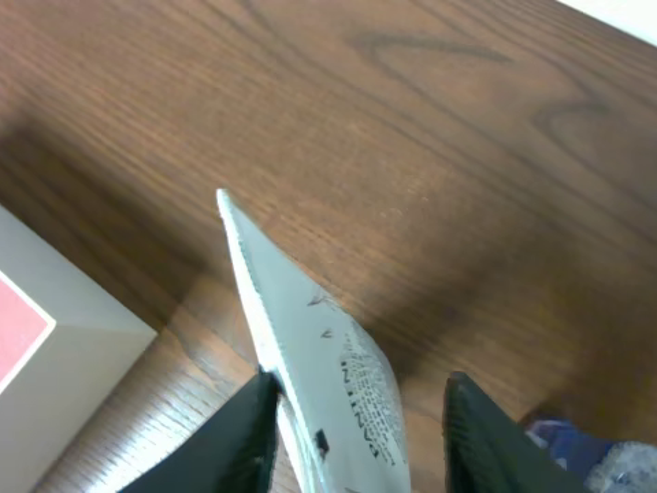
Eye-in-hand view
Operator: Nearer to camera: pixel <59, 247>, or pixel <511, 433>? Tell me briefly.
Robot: Pixel <511, 433> is in front.
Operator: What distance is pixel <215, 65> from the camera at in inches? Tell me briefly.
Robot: Roughly 13 in from the viewpoint.
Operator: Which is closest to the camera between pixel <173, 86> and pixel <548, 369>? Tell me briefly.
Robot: Looks like pixel <548, 369>.
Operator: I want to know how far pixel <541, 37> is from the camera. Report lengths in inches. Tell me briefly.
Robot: About 12 in.
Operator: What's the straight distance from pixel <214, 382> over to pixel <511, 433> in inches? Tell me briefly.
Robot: Straight line: 9 in.
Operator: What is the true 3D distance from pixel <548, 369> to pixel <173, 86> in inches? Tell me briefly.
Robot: Roughly 12 in.
